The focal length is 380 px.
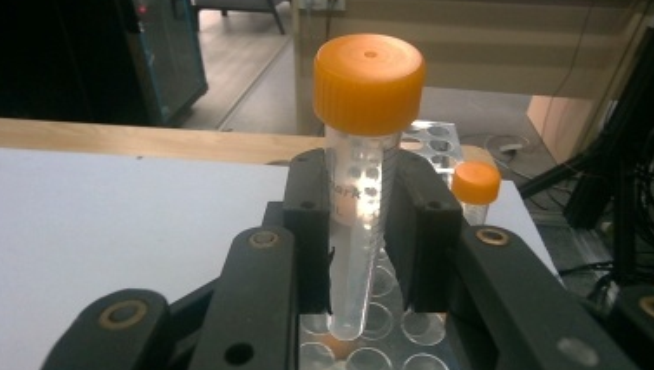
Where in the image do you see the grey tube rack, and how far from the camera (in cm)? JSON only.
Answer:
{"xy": [370, 365], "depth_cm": 15.7}

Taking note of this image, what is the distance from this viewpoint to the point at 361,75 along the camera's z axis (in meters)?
0.059

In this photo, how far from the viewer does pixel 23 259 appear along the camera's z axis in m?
0.297

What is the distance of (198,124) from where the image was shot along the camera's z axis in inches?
74.71

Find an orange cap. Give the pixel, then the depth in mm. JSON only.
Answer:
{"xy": [370, 82], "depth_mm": 58}

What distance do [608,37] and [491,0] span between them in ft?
1.302

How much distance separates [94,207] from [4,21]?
1178mm

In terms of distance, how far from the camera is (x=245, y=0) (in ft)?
10.148

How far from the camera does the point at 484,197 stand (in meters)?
0.167

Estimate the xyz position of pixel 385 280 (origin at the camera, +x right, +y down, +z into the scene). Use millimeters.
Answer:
(30, 49, 194)

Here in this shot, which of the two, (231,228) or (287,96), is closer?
(231,228)

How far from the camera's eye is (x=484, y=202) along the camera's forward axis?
6.62 inches

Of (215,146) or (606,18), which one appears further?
(606,18)

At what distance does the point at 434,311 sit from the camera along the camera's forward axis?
0.276ft

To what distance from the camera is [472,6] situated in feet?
4.134

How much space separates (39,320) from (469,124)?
1963mm

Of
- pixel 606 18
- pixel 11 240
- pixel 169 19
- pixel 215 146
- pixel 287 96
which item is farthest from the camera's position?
pixel 287 96

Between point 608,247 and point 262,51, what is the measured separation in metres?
2.475

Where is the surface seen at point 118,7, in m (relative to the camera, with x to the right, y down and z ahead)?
(-0.707, -0.602, 1.277)
